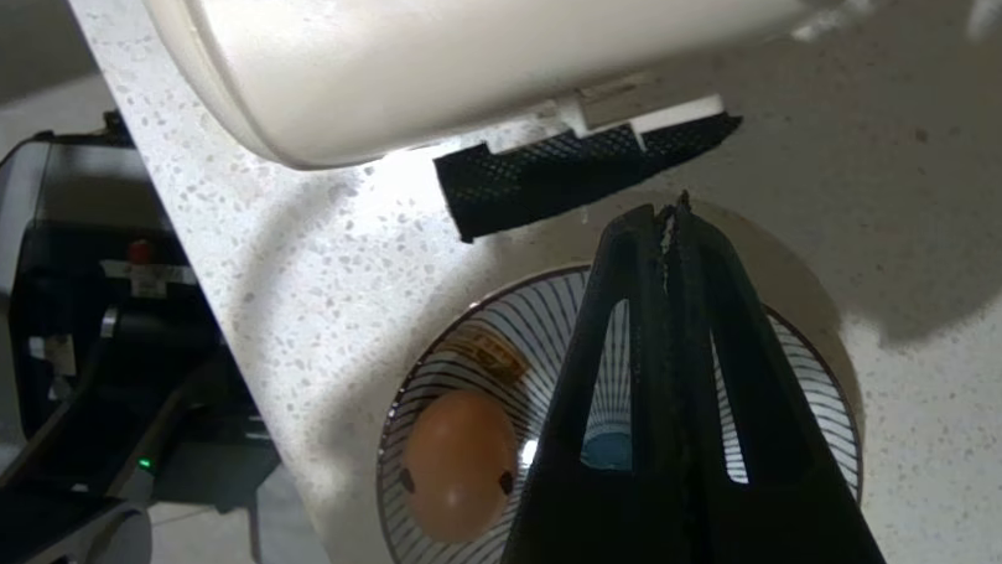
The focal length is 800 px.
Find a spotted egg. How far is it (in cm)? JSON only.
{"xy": [457, 466], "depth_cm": 28.3}
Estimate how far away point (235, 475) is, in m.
1.062
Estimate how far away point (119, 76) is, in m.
0.287
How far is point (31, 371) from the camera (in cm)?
92.6
